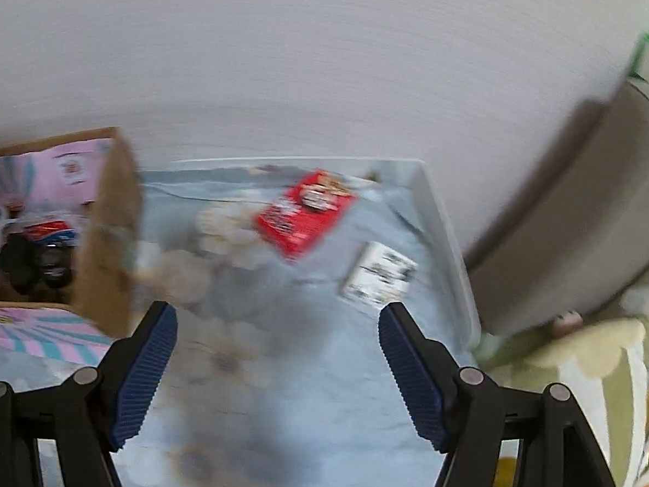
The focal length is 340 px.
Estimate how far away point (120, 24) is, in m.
0.217
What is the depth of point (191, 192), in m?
0.336
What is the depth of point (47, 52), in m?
0.225
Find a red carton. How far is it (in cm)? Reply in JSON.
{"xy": [310, 208], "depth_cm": 29.3}
